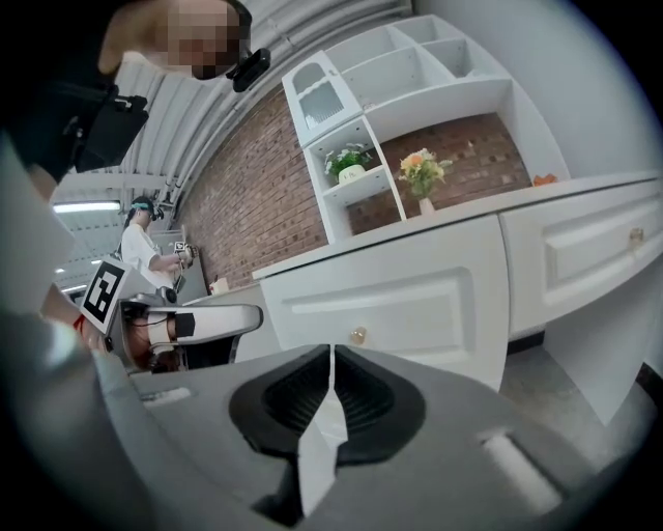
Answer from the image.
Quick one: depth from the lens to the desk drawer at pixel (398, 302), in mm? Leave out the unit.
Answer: 179
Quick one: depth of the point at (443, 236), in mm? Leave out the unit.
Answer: 144
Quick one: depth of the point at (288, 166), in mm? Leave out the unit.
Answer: 1024
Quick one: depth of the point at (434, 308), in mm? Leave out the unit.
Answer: 160
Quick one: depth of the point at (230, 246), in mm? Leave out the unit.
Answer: 1471
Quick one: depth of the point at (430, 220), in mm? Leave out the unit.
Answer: 148
